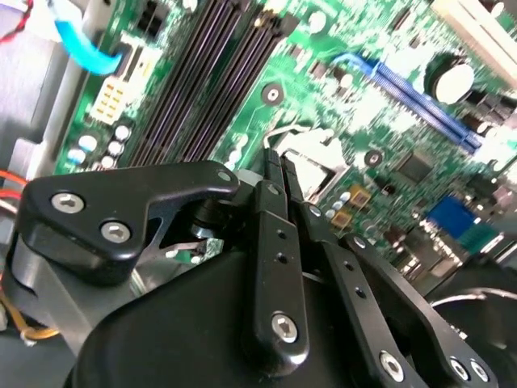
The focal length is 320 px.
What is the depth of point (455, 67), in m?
0.158
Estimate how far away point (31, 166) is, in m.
0.167
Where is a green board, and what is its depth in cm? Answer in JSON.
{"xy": [365, 119], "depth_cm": 17.4}
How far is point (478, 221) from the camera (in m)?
0.195
